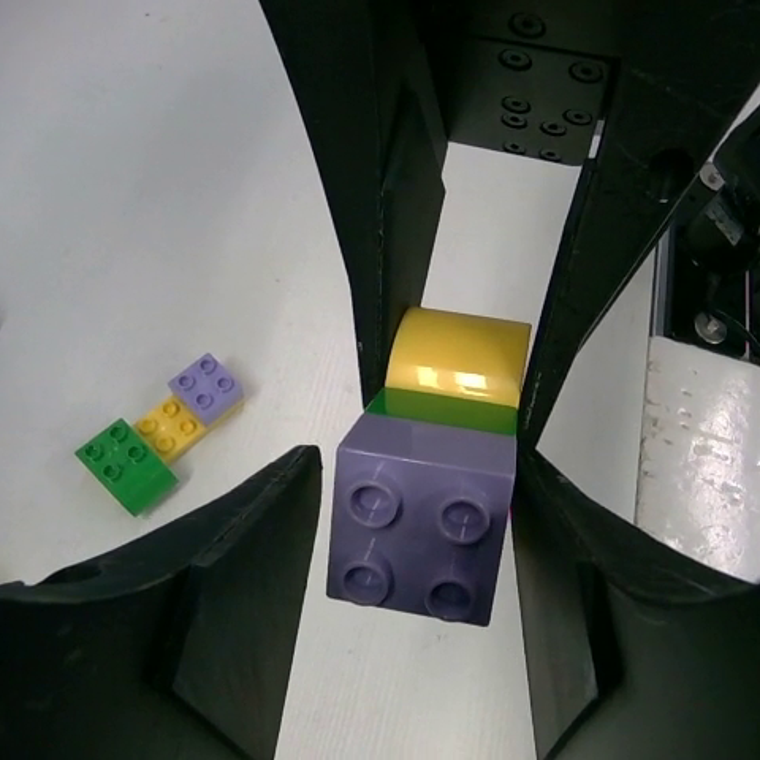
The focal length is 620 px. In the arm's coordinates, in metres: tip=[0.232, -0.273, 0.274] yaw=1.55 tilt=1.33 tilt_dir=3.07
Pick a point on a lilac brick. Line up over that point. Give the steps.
Lilac brick: pixel (425, 490)
Going straight down, the gripper lands at: (411, 459)
Gap right in the picture ≈ -0.005 m (as if seen from straight overhead; perspective puts the point's pixel right of the landing spot)
Gap up in the picture ≈ -0.019 m
Picture right, in the arm's axes = (cos(yaw), sin(yaw)) = (cos(1.55), sin(1.55)) = (0.021, 1.000)
Picture up, in the arm's axes = (-sin(yaw), cos(yaw)) = (-1.000, 0.021)
Move = gap right · picture right + gap up · picture up = -0.005 · (0.021, 1.000) + (-0.019) · (-1.000, 0.021) = (0.019, -0.005) m
Goal = tip + move = (0.232, -0.273) + (0.019, -0.005) = (0.251, -0.278) m
Distance to move = √(0.019² + (-0.005)²) = 0.01965 m
Lined up before moving (within 0.02 m)? 0.01965 < 0.02, so yes
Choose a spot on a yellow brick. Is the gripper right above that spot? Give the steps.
Yellow brick: pixel (445, 355)
Going straight down, the gripper lands at: (411, 459)
Gap right in the picture ≈ 0.005 m
Gap up in the picture ≈ 0.019 m
Picture right, in the arm's axes = (cos(yaw), sin(yaw)) = (cos(1.55), sin(1.55)) = (0.021, 1.000)
Picture up, in the arm's axes = (-sin(yaw), cos(yaw)) = (-1.000, 0.021)
Move = gap right · picture right + gap up · picture up = 0.005 · (0.021, 1.000) + 0.019 · (-1.000, 0.021) = (-0.019, 0.005) m
Goal = tip + move = (0.232, -0.273) + (-0.019, 0.005) = (0.213, -0.268) m
Distance to move = √((-0.019)² + 0.005²) = 0.01965 m
Lined up (within 0.02 m)? 0.01965 < 0.02, so yes
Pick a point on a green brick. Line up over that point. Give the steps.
Green brick: pixel (117, 455)
Going straight down, the gripper lands at: (411, 459)
Gap right in the picture ≈ -0.133 m
Gap up in the picture ≈ 0.066 m
Picture right, in the arm's axes = (cos(yaw), sin(yaw)) = (cos(1.55), sin(1.55)) = (0.021, 1.000)
Picture up, in the arm's axes = (-sin(yaw), cos(yaw)) = (-1.000, 0.021)
Move = gap right · picture right + gap up · picture up = -0.133 · (0.021, 1.000) + 0.066 · (-1.000, 0.021) = (-0.069, -0.132) m
Goal = tip + move = (0.232, -0.273) + (-0.069, -0.132) = (0.163, -0.405) m
Distance to move = √((-0.069)² + (-0.132)²) = 0.149 m
Lined up before moving (within 0.02 m)? 0.149 ≥ 0.02, so no
